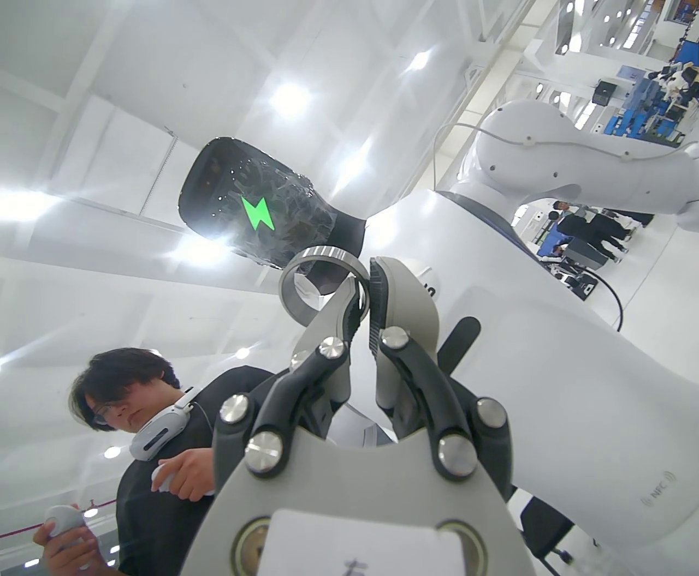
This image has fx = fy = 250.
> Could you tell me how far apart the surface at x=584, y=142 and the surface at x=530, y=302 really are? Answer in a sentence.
Taking depth into account, the surface at x=584, y=142 and the surface at x=530, y=302 are 221 millimetres apart.
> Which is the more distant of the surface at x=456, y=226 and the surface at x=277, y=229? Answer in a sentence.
Between the surface at x=456, y=226 and the surface at x=277, y=229, the object deeper in the scene is the surface at x=277, y=229.
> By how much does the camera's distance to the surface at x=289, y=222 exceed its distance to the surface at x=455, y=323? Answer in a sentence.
The additional distance from the camera to the surface at x=289, y=222, beyond the surface at x=455, y=323, is 111 millimetres.
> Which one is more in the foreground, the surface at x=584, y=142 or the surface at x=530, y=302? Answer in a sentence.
Checking the surface at x=584, y=142 against the surface at x=530, y=302, the one with less depth is the surface at x=530, y=302.
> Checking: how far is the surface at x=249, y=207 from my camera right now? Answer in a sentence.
Looking through the camera, the surface at x=249, y=207 is about 350 millimetres away.
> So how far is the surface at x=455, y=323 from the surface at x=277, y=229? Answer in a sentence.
Taking depth into account, the surface at x=455, y=323 and the surface at x=277, y=229 are 275 millimetres apart.
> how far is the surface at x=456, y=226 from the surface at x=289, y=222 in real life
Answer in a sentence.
In the real scene, the surface at x=289, y=222 and the surface at x=456, y=226 are separated by 232 millimetres, point to point.
